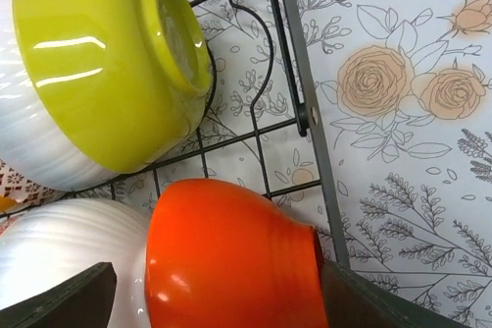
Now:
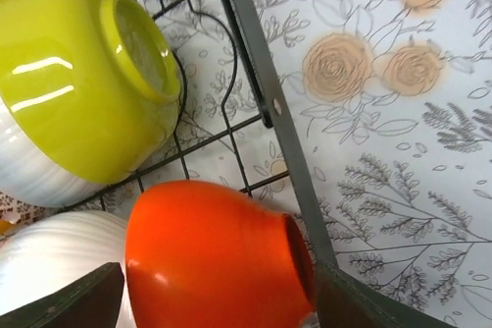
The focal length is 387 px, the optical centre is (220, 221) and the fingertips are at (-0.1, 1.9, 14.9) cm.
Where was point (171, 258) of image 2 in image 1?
[190, 261]
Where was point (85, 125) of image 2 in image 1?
[112, 110]
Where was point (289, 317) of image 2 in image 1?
out of view
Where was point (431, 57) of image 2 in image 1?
[474, 82]
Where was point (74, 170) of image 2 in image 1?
[93, 155]
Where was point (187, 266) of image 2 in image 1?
[207, 270]
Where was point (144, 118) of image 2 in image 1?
[172, 110]
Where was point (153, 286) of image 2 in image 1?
[168, 287]
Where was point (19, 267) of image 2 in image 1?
[26, 252]
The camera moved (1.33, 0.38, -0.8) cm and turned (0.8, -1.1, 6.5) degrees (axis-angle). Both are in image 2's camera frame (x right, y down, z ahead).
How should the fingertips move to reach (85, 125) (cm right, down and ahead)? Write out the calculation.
Same point in image 1: (112, 110)
Lens distortion: small
With the camera's turn undone = (112, 110) rotated by (-0.8, 1.1, -6.5) degrees = (109, 129)
Shift in x = 109 - 85 = 24 px
Pixels from centre = 109 - 220 = -111 px
Depth = (focal length * move right - pixels from centre * move ahead) / shift = (387 * 1.33 - (-111) * (-0.8)) / 24 = (514.71 - 88.8) / 24 = 425.91 / 24 = 17.7 cm
Right of the camera = (x - centre x) * depth / focal length = (85 - 220) * 17.7 / 387 = -6.2 cm
Down from the camera = (y - centre y) * depth / focal length = (125 - 221) * 17.7 / 387 = -4.4 cm
Offset = (right, down, depth) - fingertips = (-6.2, -4.4, 17.7) - (-0.1, 1.9, 14.9) = (-6.1, -6.3, 2.8) cm
Would the fingertips close on that exact spot? no
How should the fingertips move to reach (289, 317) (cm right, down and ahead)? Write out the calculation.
Same point in image 1: out of view, so can't triangulate
Depth by eye: about 15.6 cm
Right of the camera = (x - centre x) * depth / focal length = (289 - 220) * 15.6 / 387 = 2.8 cm
Down from the camera = (y - centre y) * depth / focal length = (317 - 221) * 15.6 / 387 = 3.9 cm
Offset = (right, down, depth) - fingertips = (2.8, 3.9, 15.6) - (-0.1, 1.9, 14.9) = (2.9, 2.0, 0.7) cm
Would the fingertips close on that exact spot? no
